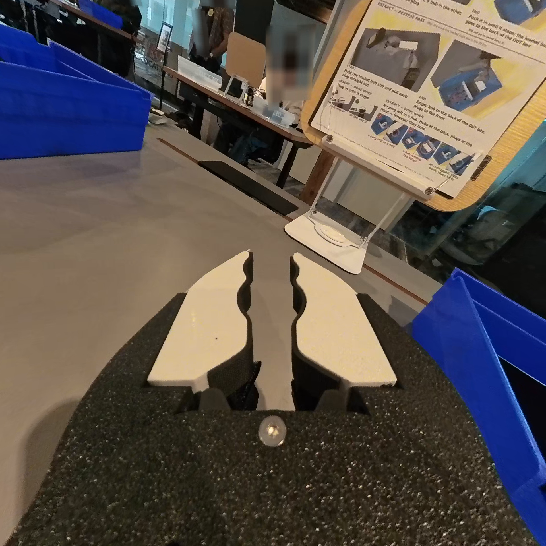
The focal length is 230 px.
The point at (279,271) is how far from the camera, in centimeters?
Around 33 cm.
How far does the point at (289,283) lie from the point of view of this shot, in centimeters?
Around 32 cm.
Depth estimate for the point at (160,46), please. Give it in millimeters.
Around 2939 mm.
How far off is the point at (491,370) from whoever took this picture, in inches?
Around 6 in.
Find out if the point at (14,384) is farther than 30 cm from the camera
No.
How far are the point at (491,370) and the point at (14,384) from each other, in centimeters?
Around 31 cm.
